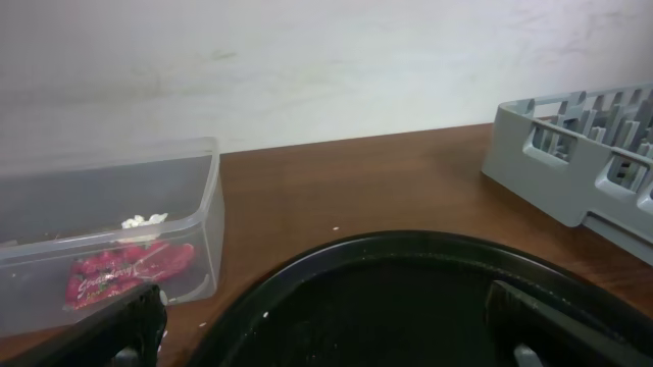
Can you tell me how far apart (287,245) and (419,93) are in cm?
40.6

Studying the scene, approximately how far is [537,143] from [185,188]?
45.6cm

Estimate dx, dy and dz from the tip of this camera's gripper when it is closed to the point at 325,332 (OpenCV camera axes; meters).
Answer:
(0.000, 0.091, 0.181)

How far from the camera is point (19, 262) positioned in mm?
240

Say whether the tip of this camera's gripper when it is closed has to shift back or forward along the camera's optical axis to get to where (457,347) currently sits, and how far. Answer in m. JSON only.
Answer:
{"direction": "forward", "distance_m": 0.165}

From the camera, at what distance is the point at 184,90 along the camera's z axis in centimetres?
54.7

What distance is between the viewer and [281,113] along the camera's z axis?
1.955 ft

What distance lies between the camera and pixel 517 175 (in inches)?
17.41

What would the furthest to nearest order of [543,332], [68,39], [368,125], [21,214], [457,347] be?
[368,125]
[68,39]
[21,214]
[457,347]
[543,332]

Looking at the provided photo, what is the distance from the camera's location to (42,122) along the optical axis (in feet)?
1.73

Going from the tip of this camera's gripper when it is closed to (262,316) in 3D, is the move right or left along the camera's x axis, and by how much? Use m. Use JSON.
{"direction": "left", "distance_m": 0.055}

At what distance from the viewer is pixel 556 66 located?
0.65m

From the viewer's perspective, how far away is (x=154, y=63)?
519mm

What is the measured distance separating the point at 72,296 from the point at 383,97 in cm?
53.1

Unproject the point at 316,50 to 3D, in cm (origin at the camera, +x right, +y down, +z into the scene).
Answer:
(-1.7, -22.5, 55.4)

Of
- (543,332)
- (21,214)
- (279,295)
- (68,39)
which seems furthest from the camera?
(68,39)

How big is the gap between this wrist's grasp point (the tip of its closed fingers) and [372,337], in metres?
0.20

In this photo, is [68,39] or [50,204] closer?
[50,204]

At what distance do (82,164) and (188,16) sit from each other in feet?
0.87

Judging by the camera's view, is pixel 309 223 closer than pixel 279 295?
No

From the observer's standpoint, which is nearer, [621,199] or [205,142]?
[621,199]

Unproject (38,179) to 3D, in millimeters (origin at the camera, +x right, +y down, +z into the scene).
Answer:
(-347, -5, 394)

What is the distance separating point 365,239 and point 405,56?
1.251 feet

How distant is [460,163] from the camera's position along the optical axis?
535 millimetres

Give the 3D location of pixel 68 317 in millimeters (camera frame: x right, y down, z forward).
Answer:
(-227, 118, 289)

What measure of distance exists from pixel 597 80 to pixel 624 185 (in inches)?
19.16

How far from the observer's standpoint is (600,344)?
0.198ft
